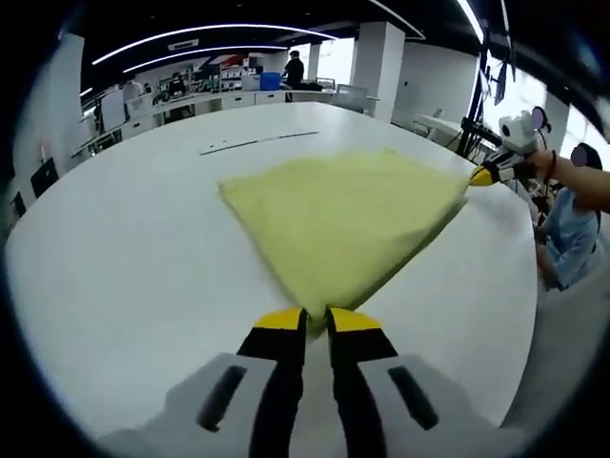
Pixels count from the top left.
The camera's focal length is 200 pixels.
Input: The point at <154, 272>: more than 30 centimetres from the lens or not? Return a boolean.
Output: False
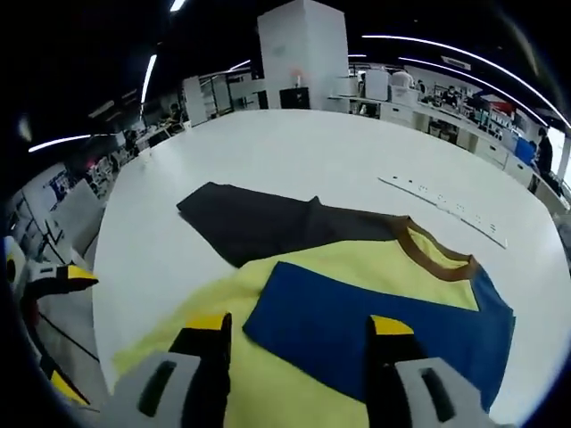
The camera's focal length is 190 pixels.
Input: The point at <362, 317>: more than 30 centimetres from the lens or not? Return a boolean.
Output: False
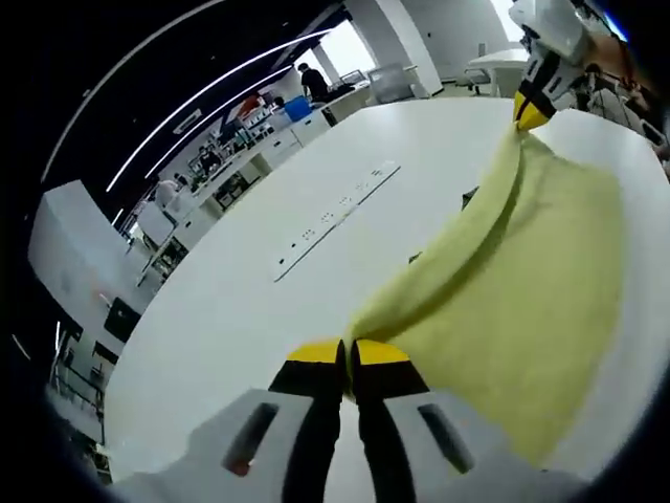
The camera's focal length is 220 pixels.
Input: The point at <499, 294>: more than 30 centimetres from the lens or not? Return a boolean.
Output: False
